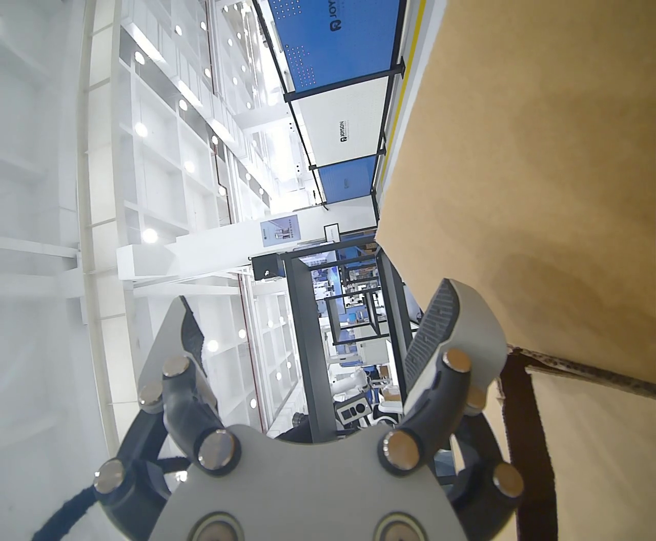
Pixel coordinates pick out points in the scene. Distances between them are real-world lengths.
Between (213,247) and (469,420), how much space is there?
12.436 feet

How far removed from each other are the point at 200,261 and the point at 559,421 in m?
3.881

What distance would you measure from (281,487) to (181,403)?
0.118ft

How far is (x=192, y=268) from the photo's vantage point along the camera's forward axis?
3.505m

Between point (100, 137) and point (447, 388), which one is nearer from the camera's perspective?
point (447, 388)

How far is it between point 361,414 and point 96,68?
4.677 m

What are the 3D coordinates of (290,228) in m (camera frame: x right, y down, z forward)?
(-0.395, -0.655, 3.528)

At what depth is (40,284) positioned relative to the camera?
2.468 metres

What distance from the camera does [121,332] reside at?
9.402 ft

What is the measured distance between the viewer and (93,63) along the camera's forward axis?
276.7 centimetres

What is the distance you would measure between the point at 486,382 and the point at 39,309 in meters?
3.796

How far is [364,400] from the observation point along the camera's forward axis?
1.482 ft

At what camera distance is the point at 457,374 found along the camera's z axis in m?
0.070

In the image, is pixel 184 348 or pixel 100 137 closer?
pixel 184 348

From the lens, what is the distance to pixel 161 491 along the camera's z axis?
2.54 inches

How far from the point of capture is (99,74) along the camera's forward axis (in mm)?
2768

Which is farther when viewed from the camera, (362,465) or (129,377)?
(129,377)

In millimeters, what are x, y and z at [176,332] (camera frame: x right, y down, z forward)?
(-55, 22, 96)

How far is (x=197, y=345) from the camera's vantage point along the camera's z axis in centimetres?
10.1

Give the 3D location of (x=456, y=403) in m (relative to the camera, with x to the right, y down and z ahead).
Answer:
(0.037, 0.034, 0.065)

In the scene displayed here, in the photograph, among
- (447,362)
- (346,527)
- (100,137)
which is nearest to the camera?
(346,527)

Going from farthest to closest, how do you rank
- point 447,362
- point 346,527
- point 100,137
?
point 100,137, point 447,362, point 346,527
